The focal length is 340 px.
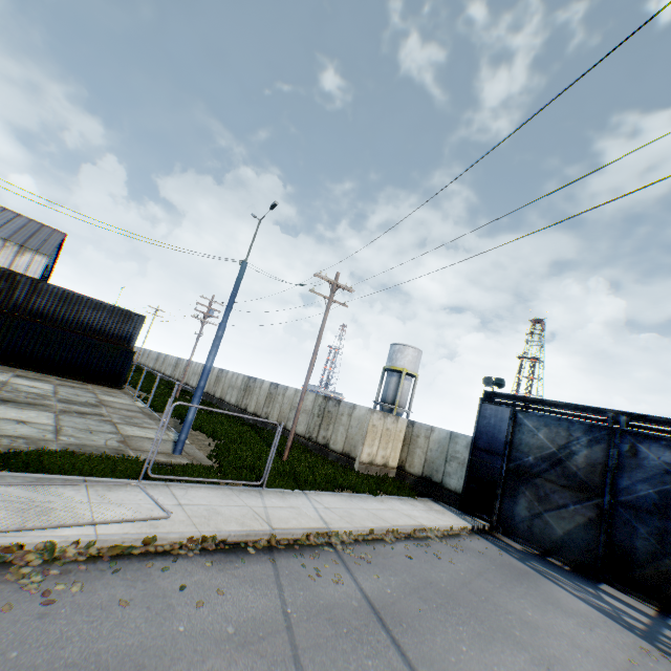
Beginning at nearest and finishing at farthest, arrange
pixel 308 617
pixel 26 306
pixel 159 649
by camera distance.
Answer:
pixel 159 649 < pixel 308 617 < pixel 26 306

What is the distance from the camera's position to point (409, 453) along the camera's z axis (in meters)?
19.6

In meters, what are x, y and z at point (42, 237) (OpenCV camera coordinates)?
(-40.78, -13.64, 46.69)

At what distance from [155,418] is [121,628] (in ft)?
49.3

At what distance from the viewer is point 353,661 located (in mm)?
4918

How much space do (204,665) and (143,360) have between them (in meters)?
66.8

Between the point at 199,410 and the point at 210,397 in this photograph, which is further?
the point at 210,397

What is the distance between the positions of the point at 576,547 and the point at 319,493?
33.7 feet

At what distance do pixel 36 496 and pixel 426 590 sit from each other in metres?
8.47

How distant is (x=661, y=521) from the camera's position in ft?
38.5

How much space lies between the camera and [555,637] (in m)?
7.24

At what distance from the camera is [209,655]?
4301 mm

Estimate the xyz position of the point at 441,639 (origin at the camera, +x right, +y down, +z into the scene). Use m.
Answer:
(1.92, 5.48, 6.06)

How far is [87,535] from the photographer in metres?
5.78

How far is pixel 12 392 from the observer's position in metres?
14.5

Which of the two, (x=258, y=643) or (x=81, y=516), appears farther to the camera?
(x=81, y=516)

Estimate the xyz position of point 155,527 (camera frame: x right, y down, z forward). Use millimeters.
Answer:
(-3574, 3824, 6668)

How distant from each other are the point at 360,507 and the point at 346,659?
7373 mm

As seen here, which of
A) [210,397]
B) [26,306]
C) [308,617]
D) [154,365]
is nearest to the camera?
[308,617]

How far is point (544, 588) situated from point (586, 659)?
3.55m

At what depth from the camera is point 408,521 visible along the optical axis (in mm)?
12109

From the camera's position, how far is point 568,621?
824cm

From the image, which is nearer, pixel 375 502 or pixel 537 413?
pixel 375 502
